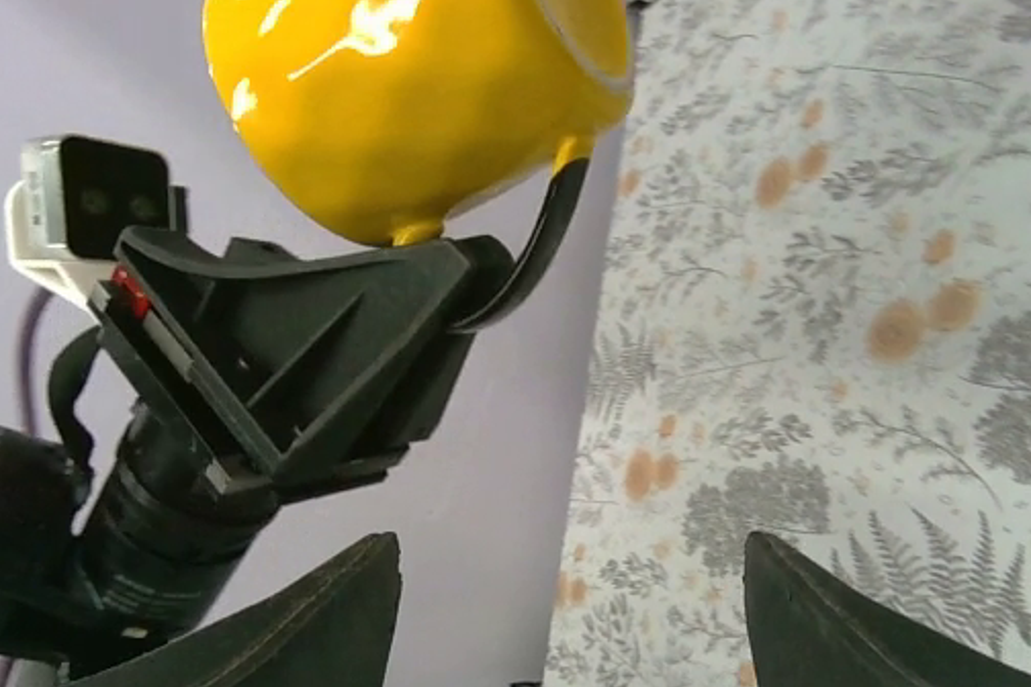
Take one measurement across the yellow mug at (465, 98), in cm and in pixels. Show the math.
Real size ≈ 10.7 cm
Opposite edges: (221, 98), (631, 98)
Apparent size = 631 - 221 = 410 px
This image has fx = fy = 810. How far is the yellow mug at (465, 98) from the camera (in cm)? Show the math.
Distance = focal length × real size / apparent size = 810 × 10.7 / 410 = 21.1 cm
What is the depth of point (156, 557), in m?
0.283
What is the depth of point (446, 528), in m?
0.805
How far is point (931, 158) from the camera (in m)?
0.482
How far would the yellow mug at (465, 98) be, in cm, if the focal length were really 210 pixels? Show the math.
Distance = focal length × real size / apparent size = 210 × 10.7 / 410 = 5.5 cm
